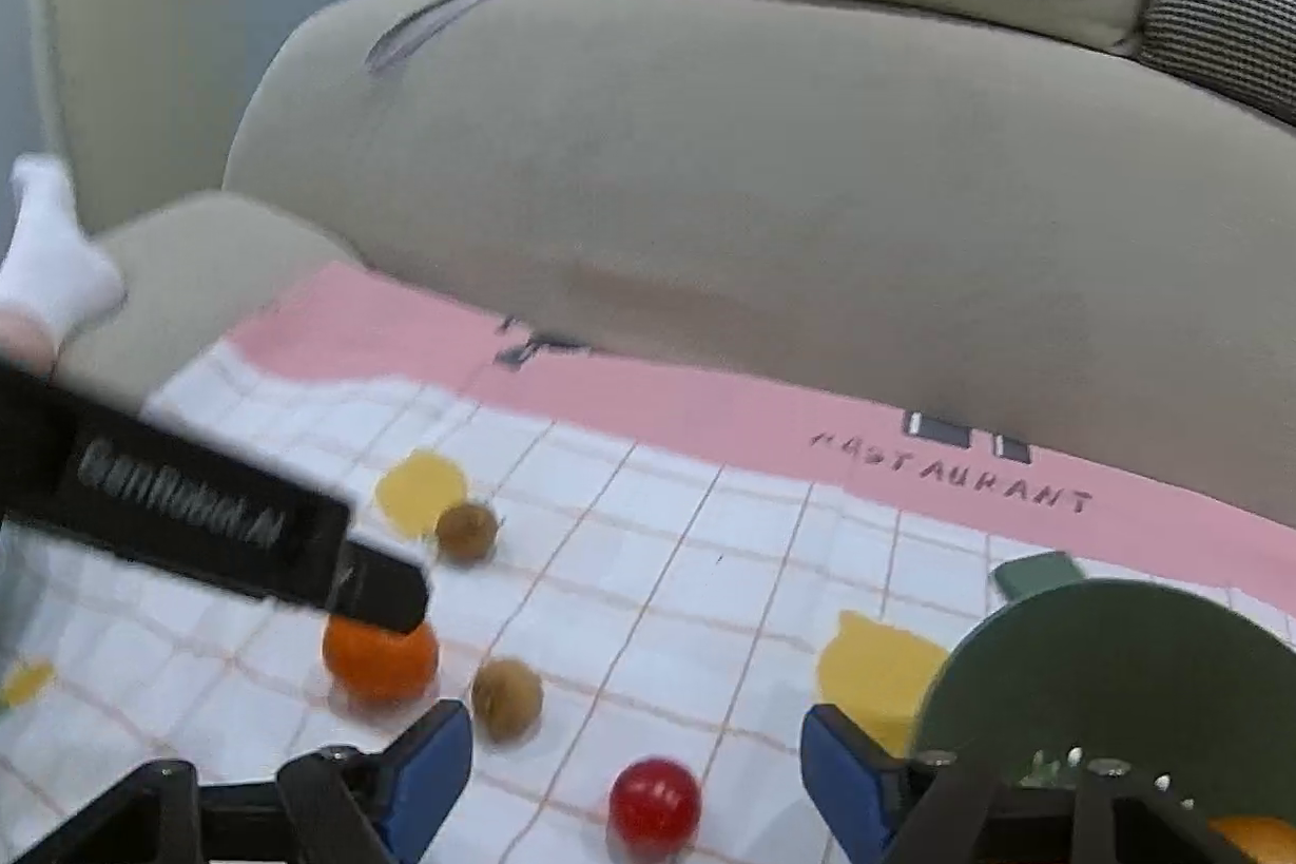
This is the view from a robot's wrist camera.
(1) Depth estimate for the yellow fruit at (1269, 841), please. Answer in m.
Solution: 0.178 metres
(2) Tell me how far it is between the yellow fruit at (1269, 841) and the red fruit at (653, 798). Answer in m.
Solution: 0.205 metres
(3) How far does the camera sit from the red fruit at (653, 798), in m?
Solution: 0.235 metres
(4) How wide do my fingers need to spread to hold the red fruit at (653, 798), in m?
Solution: 0.028 metres
